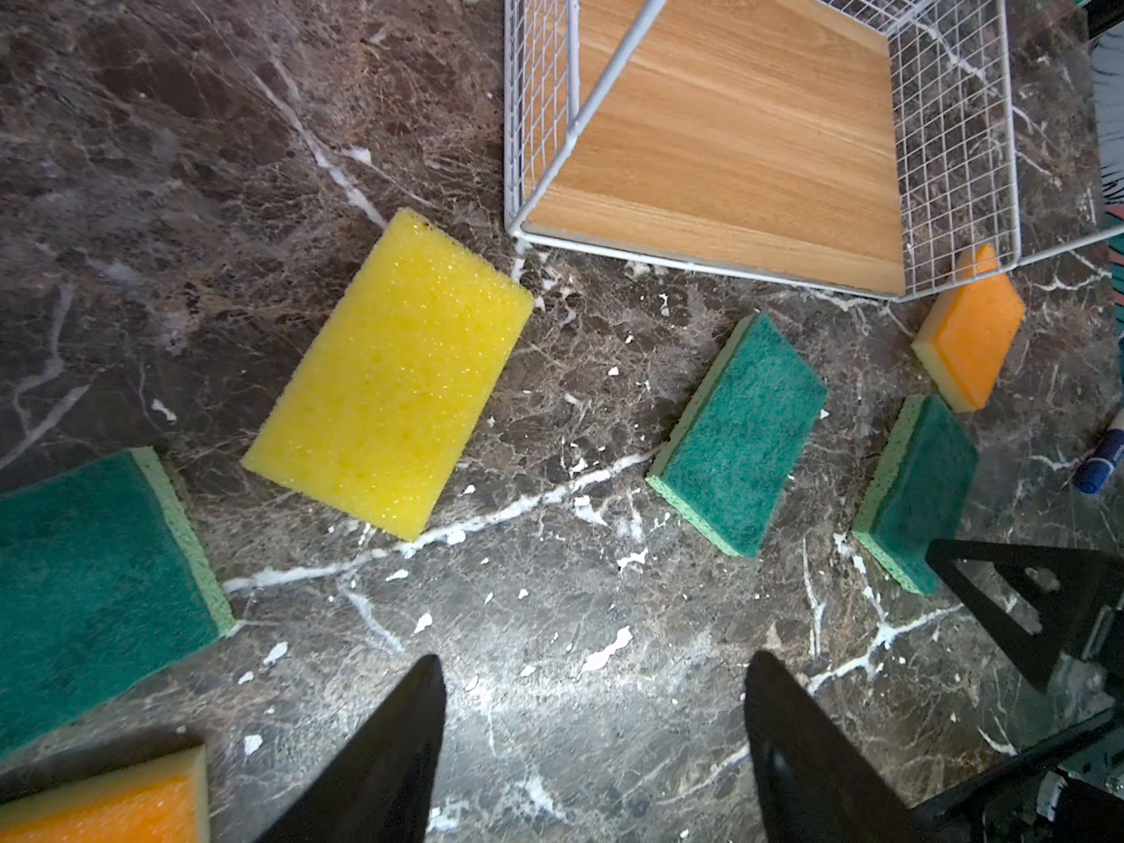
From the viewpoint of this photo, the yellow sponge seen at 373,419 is 189 millimetres away.
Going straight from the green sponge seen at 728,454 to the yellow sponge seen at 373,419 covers 179 millimetres.
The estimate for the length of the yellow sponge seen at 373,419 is 114 millimetres.
